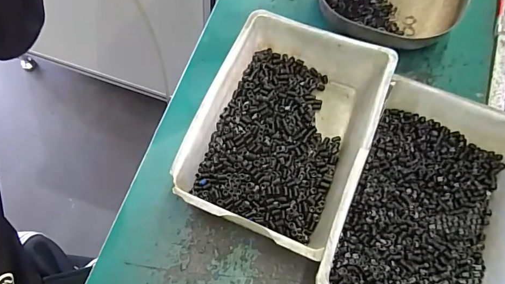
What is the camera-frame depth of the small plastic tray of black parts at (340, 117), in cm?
33.2
